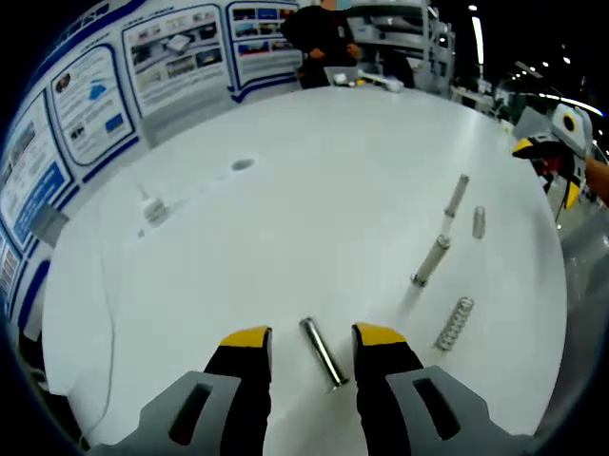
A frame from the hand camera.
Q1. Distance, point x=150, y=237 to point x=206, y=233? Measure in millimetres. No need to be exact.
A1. 105 mm

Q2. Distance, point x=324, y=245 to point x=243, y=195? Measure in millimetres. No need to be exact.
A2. 143 mm

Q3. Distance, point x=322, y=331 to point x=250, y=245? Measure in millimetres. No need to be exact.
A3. 114 mm

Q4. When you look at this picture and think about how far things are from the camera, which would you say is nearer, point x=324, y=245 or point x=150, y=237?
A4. point x=324, y=245

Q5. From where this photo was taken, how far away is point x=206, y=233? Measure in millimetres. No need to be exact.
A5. 225 mm

